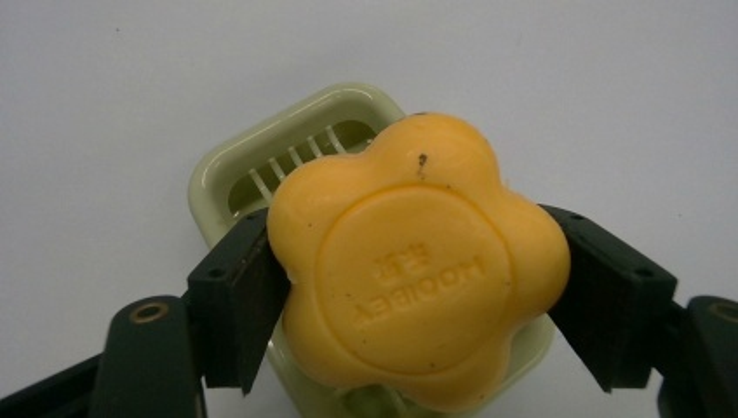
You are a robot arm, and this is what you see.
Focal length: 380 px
what depth is the green soap dish near (288, 148) at
Use centimetres. Format: JSON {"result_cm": 14.9}
Quick check: how far is the green soap dish near (288, 148) from the orange flower soap near (418, 265) (centimetres)? Format: JSON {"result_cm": 9.8}
Estimate the distance between the camera and the orange flower soap near (418, 265). Use centimetres. Format: JSON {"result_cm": 6.6}
How far into the scene is the surface at (56, 35), counting from the camera (centimetres)? Format: JSON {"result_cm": 19.8}
